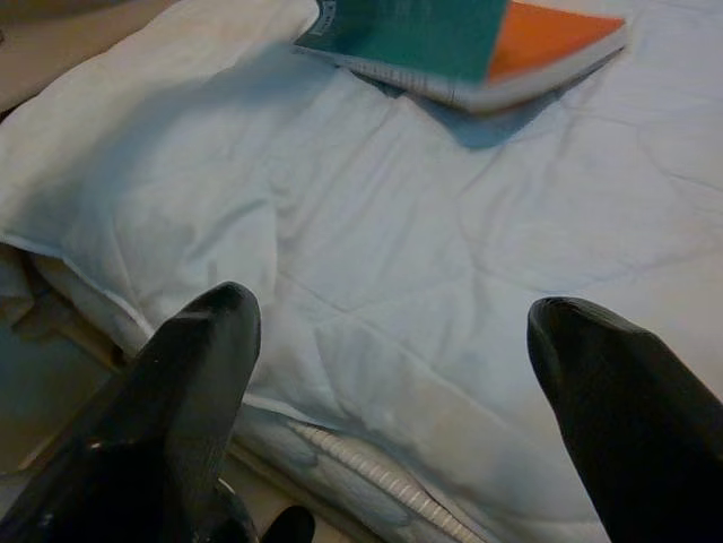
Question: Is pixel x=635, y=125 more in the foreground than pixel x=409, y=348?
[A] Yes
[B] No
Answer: B

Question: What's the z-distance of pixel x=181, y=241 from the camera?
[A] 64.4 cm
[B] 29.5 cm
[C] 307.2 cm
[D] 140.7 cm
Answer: B

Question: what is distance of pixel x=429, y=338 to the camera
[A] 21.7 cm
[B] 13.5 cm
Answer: A

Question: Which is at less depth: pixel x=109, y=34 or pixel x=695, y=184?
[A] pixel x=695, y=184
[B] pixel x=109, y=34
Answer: A

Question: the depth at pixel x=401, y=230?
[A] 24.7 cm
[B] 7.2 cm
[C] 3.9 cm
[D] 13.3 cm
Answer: A

